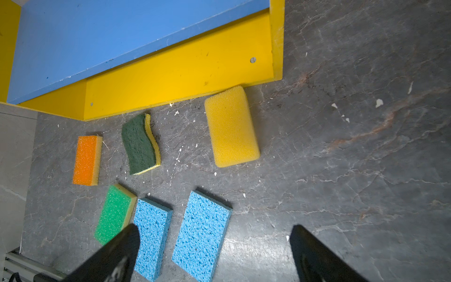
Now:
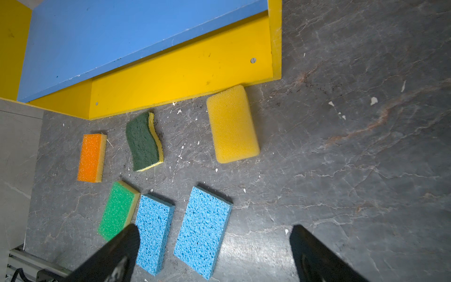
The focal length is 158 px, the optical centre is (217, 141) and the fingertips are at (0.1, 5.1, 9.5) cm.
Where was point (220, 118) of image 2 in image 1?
[219, 120]
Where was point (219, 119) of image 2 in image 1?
[217, 121]
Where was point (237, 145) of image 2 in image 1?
[237, 148]
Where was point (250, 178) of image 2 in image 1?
[250, 182]
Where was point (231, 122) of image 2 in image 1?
[231, 124]
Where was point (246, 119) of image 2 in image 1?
[246, 121]
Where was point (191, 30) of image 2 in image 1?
[187, 29]
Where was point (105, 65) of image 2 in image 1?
[97, 66]
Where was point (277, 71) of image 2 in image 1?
[278, 71]
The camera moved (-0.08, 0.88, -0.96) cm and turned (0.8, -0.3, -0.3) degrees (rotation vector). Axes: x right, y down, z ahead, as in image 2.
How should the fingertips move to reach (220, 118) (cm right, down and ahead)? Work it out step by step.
Match in image 1: (219, 120)
Lens distortion: small
With the camera's turn undone = (219, 120) rotated by (-0.8, 0.3, 0.3) degrees = (220, 122)
Parallax in y = 122 − 118 = 4 px, too small to triangulate
Estimated depth ≈ 26.8 cm
Right of the camera ≈ 0.6 cm
Down from the camera ≈ -3.7 cm
From the fingertips = (right, down, depth) − fingertips = (0.6, -3.7, 26.8) − (0.1, 5.1, 9.5) = (0.5, -8.8, 17.3) cm
Between the fingers? no
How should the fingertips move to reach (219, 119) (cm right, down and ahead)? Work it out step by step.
Match in image 1: (217, 121)
Lens distortion: small
With the camera's turn undone = (217, 121) rotated by (-0.8, 0.3, 0.3) degrees = (218, 123)
Parallax in y = 123 − 119 = 4 px, too small to triangulate
Estimated depth ≈ 26.9 cm
Right of the camera ≈ 0.3 cm
Down from the camera ≈ -3.4 cm
From the fingertips = (right, down, depth) − fingertips = (0.3, -3.4, 26.9) − (0.1, 5.1, 9.5) = (0.2, -8.5, 17.4) cm
Between the fingers? no
